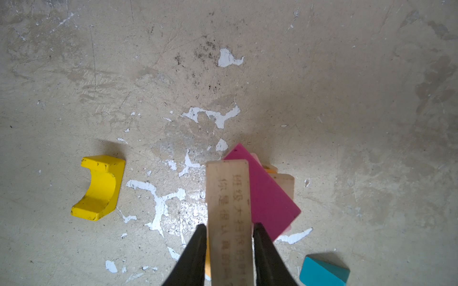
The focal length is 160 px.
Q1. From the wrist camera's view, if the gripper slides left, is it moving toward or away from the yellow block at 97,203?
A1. toward

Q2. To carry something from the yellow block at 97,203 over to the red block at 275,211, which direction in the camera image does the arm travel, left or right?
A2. right

